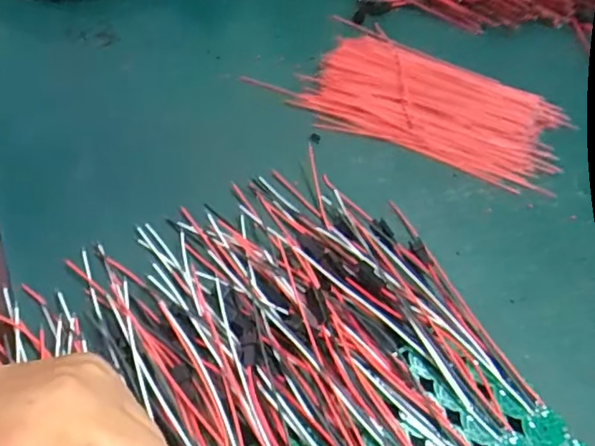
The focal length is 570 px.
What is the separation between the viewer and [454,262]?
0.322 m

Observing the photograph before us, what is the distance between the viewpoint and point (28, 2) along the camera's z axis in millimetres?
464

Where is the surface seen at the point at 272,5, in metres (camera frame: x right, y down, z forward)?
(-0.021, -0.177, 0.461)

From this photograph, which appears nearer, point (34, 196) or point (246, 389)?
point (246, 389)

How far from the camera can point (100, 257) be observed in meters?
0.308

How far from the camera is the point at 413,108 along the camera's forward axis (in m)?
0.387

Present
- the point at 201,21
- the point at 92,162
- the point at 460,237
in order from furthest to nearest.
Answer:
the point at 201,21 → the point at 92,162 → the point at 460,237

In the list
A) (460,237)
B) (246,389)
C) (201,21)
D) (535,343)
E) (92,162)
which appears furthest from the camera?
(201,21)

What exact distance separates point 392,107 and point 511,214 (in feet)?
0.350

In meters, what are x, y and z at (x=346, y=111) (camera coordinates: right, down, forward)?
(0.033, -0.076, 0.387)

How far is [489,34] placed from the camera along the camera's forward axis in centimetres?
45.8

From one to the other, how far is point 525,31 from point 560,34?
0.087 feet

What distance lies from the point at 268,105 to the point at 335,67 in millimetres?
56

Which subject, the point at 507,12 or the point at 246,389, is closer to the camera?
the point at 246,389

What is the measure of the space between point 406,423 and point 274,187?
6.19 inches

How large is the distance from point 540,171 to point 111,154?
10.90 inches

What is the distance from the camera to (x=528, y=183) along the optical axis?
0.361 m

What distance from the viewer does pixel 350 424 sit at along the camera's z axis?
0.255 meters

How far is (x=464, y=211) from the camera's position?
34.6 cm

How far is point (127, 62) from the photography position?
41.7 centimetres

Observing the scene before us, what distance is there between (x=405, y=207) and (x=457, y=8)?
21.5cm

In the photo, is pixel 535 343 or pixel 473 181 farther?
pixel 473 181

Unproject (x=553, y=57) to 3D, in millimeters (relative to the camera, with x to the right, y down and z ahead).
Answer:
(203, -131, 449)
